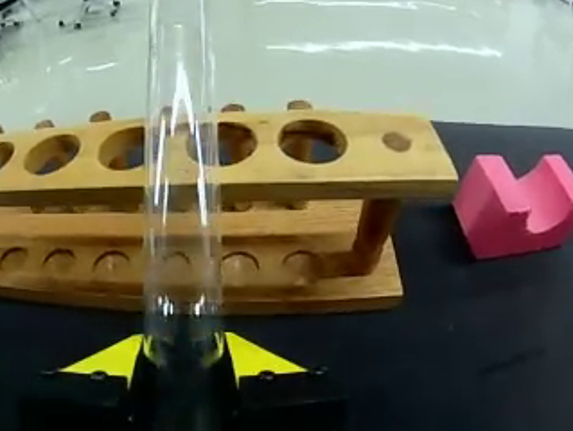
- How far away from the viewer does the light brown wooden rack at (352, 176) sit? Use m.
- 0.109 m
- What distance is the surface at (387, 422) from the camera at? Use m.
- 0.137 m
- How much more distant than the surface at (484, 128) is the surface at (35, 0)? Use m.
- 2.857 m
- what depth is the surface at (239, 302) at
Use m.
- 0.161 m
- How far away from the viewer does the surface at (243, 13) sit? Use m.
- 2.518 m
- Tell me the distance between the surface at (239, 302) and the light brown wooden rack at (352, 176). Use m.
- 0.081 m
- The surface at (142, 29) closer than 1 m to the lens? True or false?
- false
